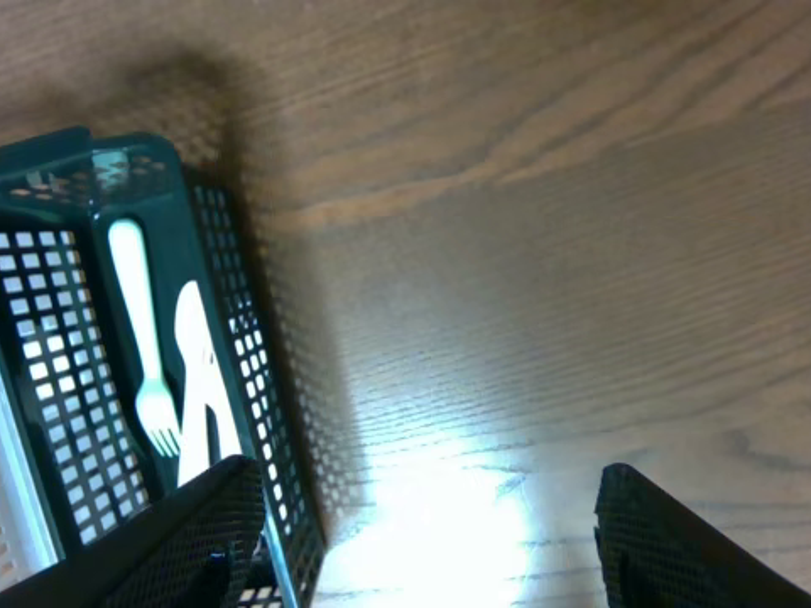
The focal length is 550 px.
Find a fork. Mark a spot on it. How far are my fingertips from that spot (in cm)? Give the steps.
Where the fingertips would meet: at (424, 503), depth ≈ 9.5 cm
Fork: at (154, 406), depth ≈ 35.3 cm
Ahead = object depth - fingertip depth = 35.3 - 9.5 = 25.8 cm
Right of the fingertips ≈ -17.5 cm
Down from the fingertips ≈ 3.3 cm
Straight-line distance = √(ahead² + right² + down²) = √(25.8² + (-17.5)² + 3.3²) = 31.3 cm
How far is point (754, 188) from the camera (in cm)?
31.2
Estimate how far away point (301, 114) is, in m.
0.34
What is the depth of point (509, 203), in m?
0.33
